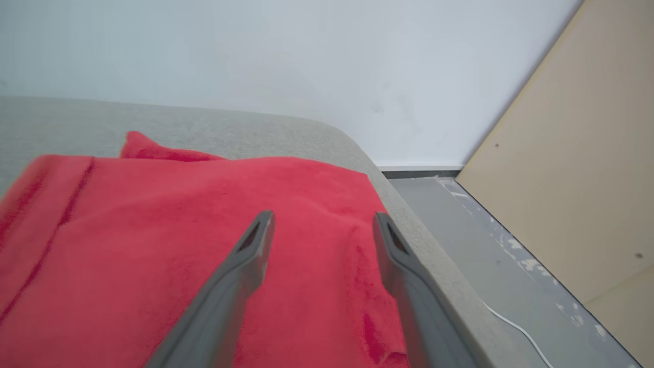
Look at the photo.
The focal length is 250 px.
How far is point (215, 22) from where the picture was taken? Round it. around 44 centimetres
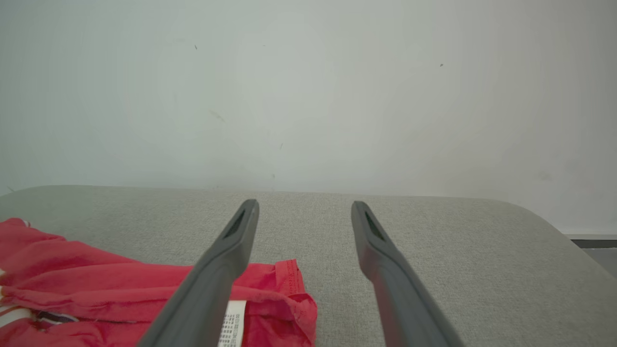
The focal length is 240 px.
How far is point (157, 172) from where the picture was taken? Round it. around 73 centimetres
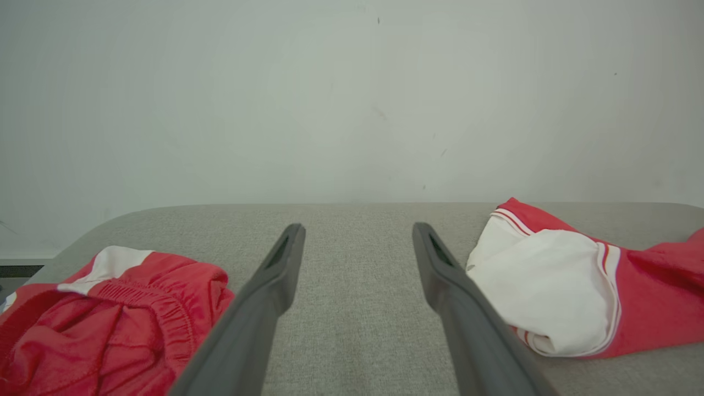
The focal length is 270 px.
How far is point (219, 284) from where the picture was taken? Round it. around 20 centimetres
